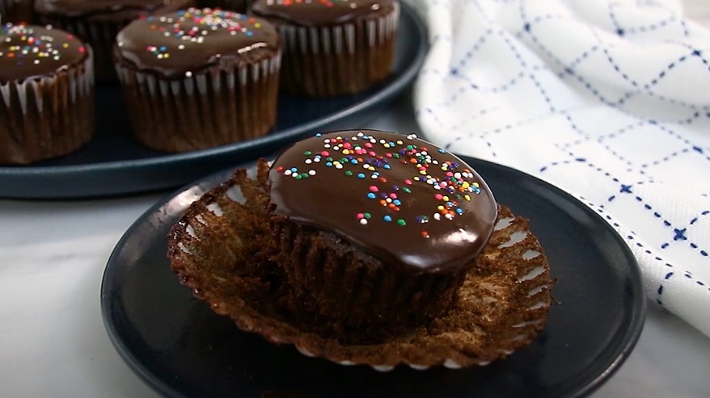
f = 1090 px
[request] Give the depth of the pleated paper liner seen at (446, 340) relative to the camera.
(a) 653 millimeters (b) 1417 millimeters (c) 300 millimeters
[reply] (c)
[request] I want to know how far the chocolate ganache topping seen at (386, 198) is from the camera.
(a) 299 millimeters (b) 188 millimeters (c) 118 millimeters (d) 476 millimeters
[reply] (a)
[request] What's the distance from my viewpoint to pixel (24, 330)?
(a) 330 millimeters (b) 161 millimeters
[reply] (a)
